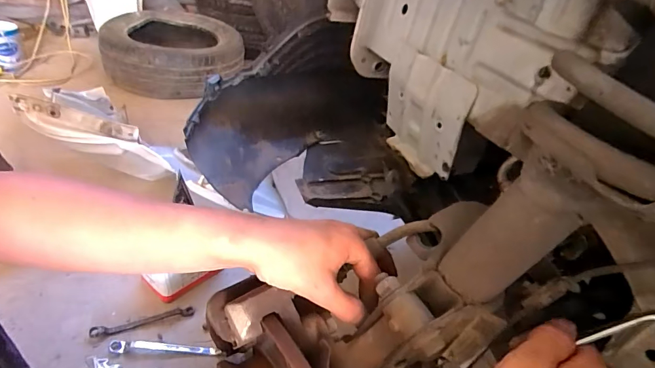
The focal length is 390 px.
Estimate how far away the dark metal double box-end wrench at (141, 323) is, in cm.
78.1
